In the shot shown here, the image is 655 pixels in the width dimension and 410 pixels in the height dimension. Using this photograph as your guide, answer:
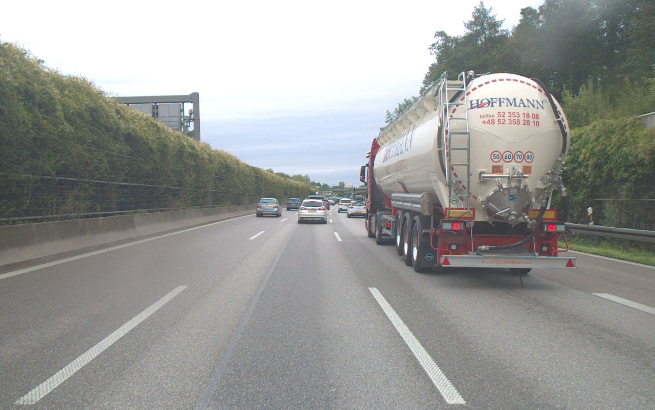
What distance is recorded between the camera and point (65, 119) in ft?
52.0

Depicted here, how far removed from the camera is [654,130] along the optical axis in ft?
62.7

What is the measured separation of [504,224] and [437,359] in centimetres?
725

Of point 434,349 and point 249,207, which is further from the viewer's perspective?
point 249,207

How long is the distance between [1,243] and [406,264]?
892 centimetres

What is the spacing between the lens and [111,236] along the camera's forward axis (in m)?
18.6

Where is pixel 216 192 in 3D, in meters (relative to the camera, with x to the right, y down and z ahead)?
(-7.92, -0.83, 42.82)

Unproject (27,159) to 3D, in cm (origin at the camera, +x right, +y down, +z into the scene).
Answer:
(-730, -106, 1453)

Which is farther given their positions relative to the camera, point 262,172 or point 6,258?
point 262,172

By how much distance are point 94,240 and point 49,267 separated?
4373mm

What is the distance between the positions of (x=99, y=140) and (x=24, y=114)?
544 centimetres

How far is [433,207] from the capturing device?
448 inches

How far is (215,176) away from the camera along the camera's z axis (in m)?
42.2

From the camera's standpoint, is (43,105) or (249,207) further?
(249,207)

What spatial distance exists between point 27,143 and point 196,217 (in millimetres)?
18340

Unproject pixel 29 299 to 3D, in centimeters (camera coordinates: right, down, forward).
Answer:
(-444, 134, 894)

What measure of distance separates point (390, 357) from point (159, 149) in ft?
71.5

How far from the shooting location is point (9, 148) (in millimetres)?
13625

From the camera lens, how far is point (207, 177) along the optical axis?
38.0 m

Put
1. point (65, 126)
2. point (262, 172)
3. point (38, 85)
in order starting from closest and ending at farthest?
point (38, 85)
point (65, 126)
point (262, 172)

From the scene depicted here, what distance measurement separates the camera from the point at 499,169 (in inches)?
383

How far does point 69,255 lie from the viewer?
49.4 ft

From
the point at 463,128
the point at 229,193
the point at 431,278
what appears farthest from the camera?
the point at 229,193
